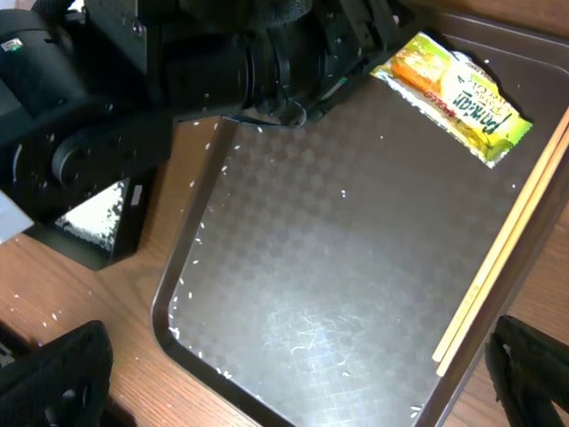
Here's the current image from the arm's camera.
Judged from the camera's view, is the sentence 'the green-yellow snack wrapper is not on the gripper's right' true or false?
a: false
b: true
a
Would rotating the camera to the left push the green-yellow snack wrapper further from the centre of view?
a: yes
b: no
a
